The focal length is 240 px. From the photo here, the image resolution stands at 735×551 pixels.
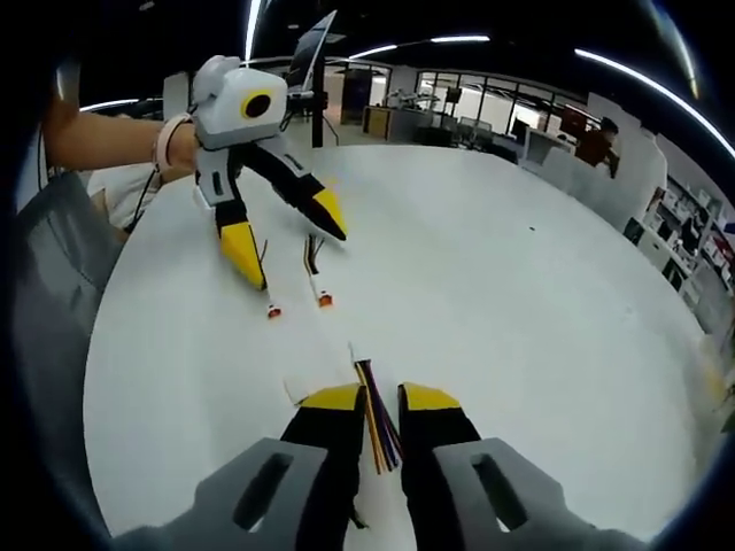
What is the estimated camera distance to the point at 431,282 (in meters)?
0.205

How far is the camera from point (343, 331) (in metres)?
0.160

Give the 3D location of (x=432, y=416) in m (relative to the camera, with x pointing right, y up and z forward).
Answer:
(0.023, -0.055, 0.085)

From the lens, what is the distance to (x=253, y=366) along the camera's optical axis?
0.131m

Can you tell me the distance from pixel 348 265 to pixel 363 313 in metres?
0.055

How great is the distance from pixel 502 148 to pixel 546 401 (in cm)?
476.8

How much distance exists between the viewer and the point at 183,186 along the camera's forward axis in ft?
1.162

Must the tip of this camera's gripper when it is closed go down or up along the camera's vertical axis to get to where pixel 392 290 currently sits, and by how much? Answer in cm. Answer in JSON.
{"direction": "up", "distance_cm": 4.6}

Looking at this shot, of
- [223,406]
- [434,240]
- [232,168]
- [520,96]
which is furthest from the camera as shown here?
[520,96]

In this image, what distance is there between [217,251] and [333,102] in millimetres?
6120

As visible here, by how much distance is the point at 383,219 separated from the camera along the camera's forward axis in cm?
28.1

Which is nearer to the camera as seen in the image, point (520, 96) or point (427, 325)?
point (427, 325)

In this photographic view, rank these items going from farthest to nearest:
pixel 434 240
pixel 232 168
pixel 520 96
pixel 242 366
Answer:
1. pixel 520 96
2. pixel 434 240
3. pixel 232 168
4. pixel 242 366

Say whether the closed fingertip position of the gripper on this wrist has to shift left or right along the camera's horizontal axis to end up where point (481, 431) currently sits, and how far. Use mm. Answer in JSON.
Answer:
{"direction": "right", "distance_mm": 51}

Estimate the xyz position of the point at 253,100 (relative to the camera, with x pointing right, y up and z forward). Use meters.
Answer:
(-0.095, 0.139, 0.132)

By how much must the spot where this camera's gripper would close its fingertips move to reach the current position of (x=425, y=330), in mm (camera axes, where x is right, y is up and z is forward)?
(24, 19, 40)

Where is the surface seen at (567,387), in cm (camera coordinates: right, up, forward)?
(15.0, -8.4, 13.1)

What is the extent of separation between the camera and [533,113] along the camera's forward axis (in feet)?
12.365

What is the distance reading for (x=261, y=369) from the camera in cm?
13.1

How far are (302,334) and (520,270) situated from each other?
0.231 m

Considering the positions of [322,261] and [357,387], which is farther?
[322,261]

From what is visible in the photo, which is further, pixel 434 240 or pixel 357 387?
pixel 434 240

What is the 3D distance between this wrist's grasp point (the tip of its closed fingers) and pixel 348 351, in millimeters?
37

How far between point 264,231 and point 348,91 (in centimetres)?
615.4

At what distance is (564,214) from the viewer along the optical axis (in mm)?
445

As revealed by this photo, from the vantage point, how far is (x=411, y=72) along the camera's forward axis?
4448 mm

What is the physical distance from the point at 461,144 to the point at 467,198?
5.174 meters
